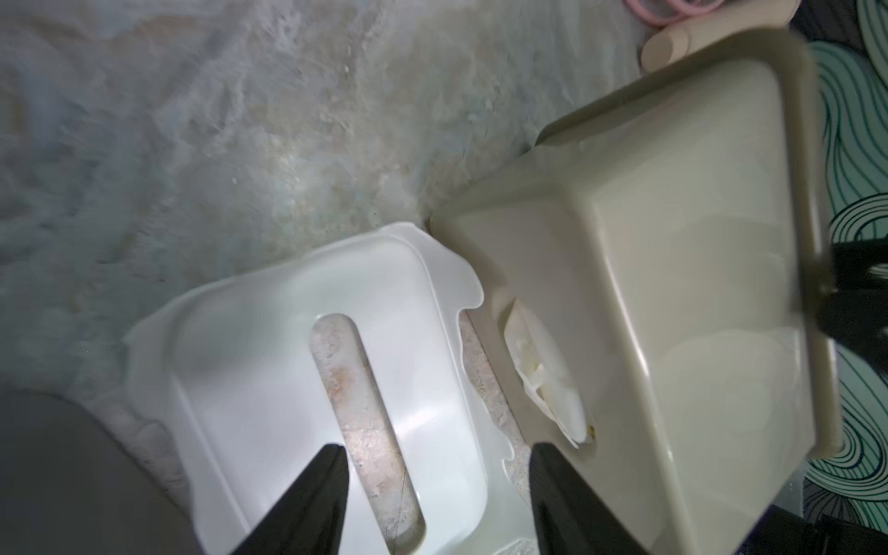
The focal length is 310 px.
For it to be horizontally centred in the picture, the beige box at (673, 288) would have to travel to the left.
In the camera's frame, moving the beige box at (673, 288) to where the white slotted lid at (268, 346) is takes 15.0 cm left, 2.5 cm down and 4.0 cm forward.
